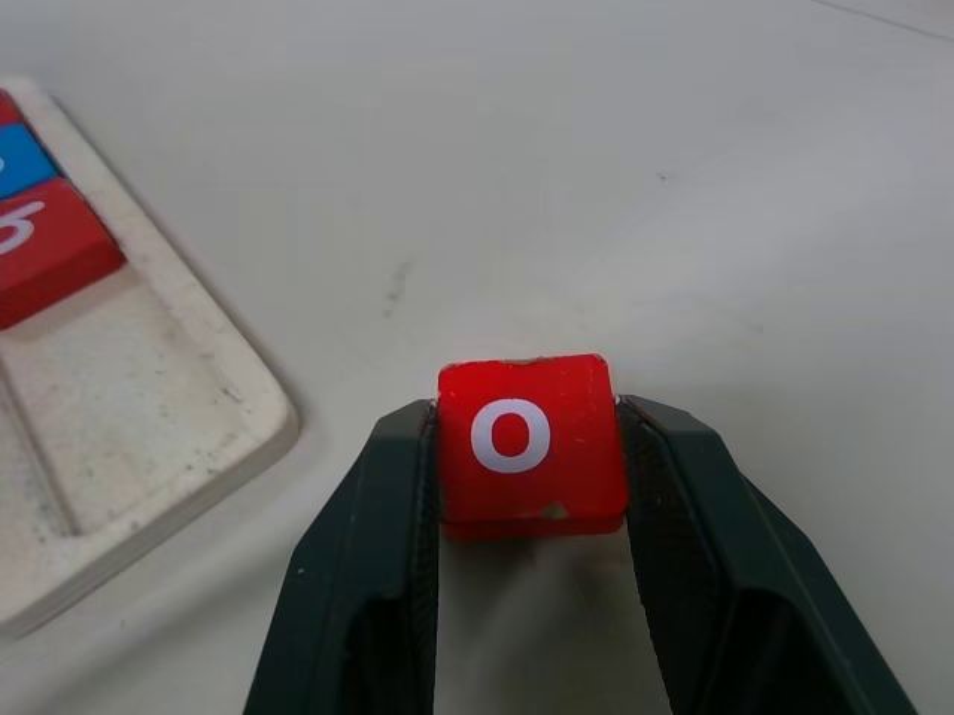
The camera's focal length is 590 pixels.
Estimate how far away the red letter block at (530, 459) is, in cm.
9.3
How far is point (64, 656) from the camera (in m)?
0.091
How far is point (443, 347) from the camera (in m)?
0.120
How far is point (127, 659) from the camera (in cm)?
9.0
